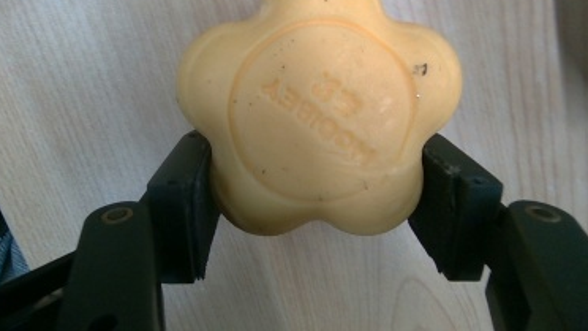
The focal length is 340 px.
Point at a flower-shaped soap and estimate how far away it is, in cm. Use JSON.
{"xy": [320, 84], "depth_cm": 6.7}
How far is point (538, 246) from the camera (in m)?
0.058
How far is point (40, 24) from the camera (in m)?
0.106
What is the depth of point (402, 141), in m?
0.072
